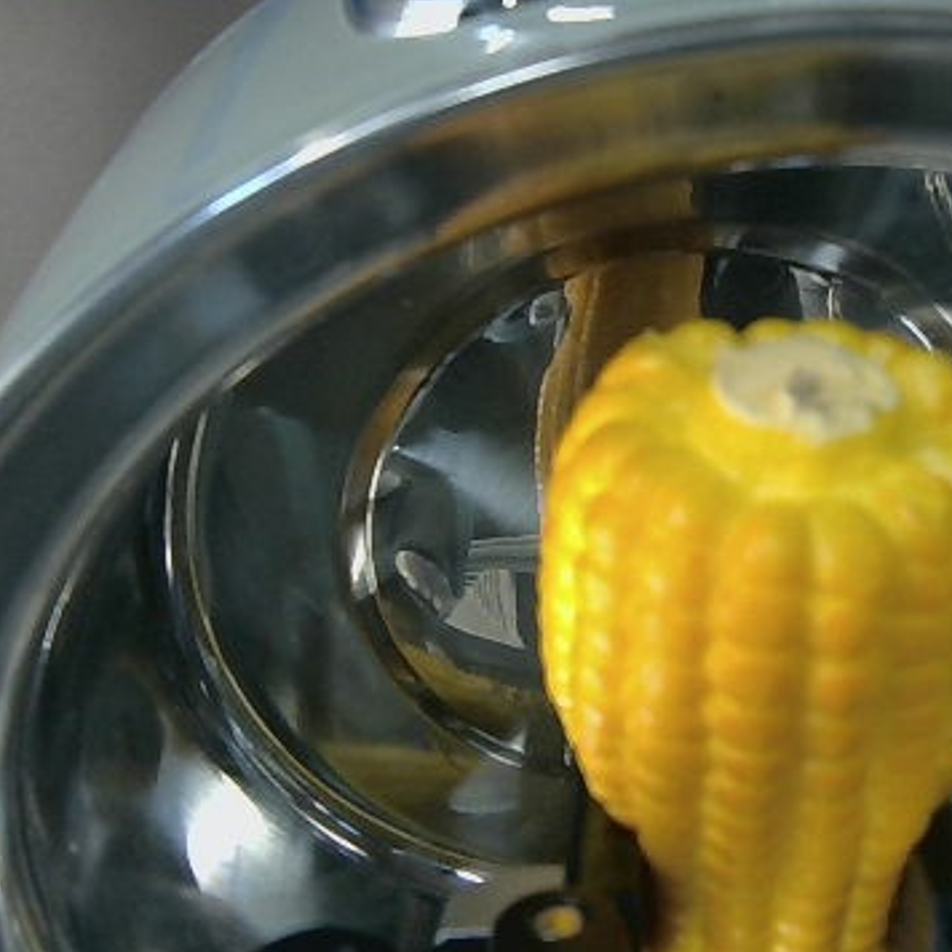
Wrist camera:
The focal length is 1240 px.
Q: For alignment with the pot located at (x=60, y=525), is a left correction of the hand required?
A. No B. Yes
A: B
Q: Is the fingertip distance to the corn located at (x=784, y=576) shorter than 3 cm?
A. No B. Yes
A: A
